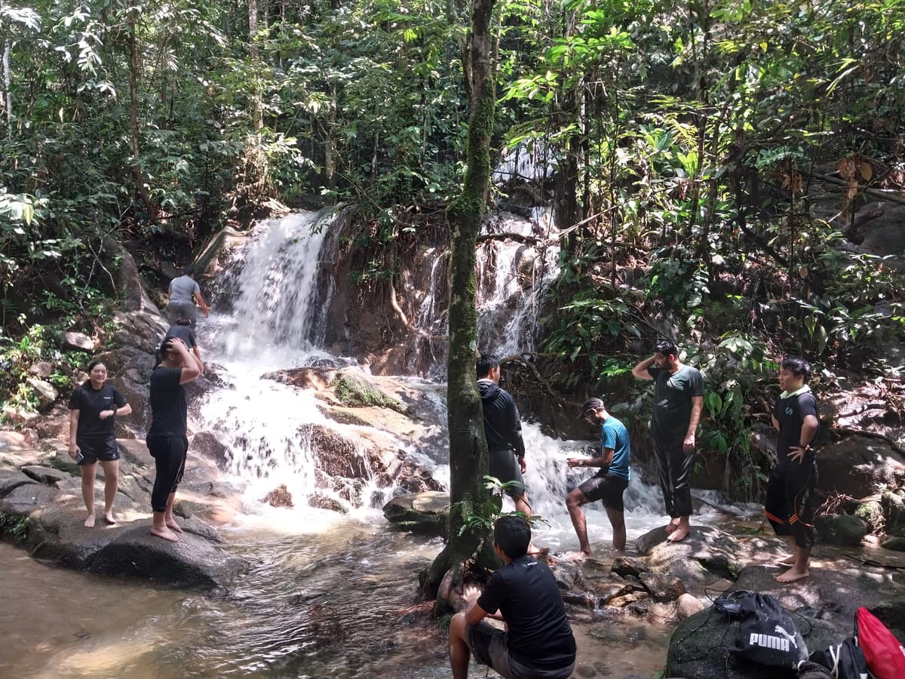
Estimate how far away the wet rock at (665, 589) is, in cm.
500.8
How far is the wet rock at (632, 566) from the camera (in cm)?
526.2
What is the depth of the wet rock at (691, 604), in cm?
471.1
